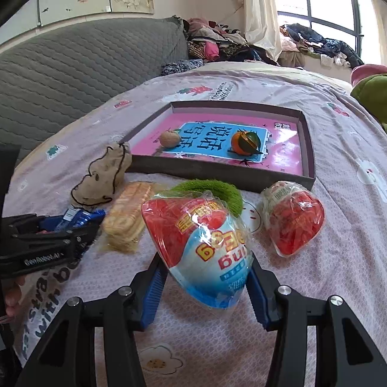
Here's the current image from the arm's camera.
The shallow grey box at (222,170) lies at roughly 20 centimetres from the camera.
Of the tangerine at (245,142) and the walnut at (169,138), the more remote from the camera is the walnut.
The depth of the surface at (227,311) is 11 centimetres.
